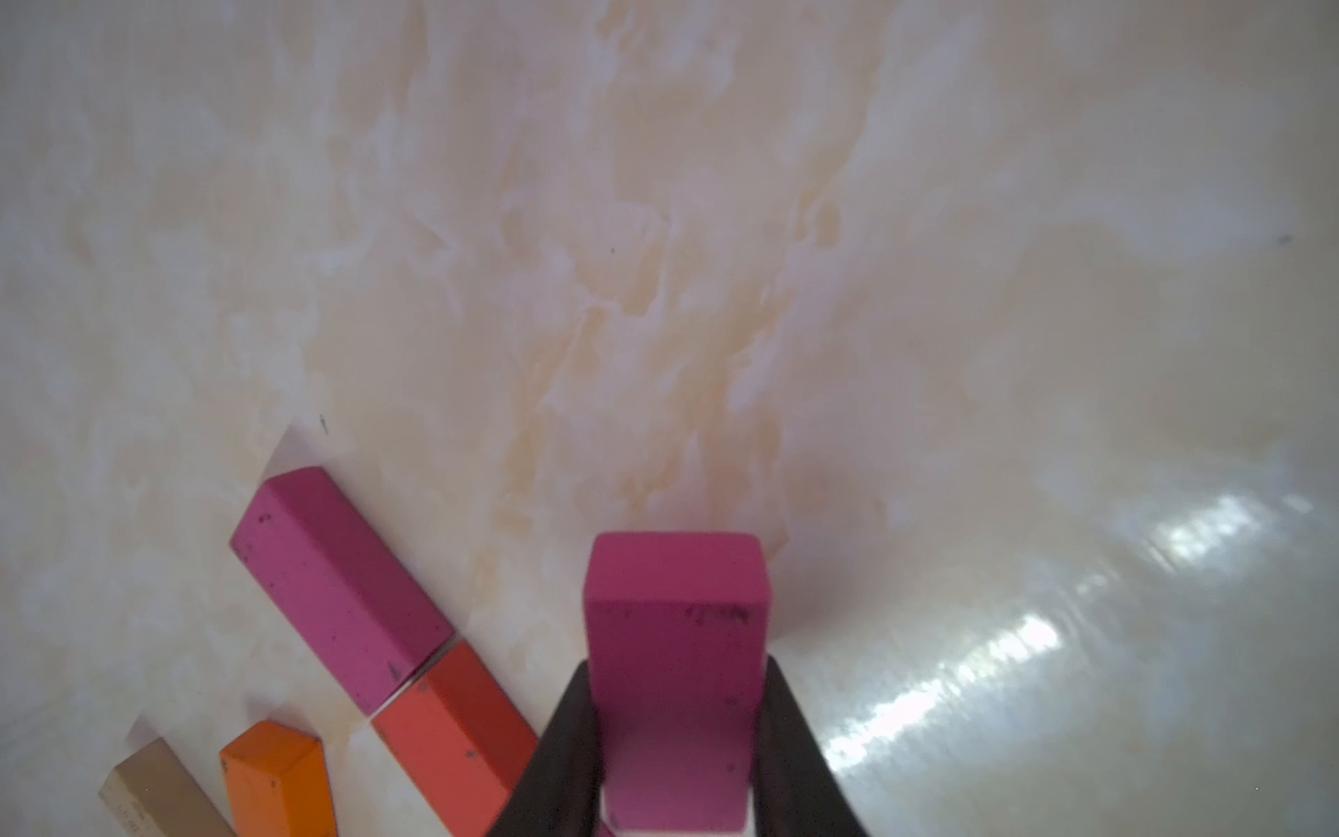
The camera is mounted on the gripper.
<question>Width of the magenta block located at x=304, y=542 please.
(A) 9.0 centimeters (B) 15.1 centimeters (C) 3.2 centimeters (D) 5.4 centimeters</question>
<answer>(C) 3.2 centimeters</answer>
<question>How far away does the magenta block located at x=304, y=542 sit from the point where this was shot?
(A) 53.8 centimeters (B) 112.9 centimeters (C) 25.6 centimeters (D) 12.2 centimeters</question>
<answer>(D) 12.2 centimeters</answer>
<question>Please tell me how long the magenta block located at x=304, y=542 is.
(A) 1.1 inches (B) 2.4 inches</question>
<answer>(B) 2.4 inches</answer>
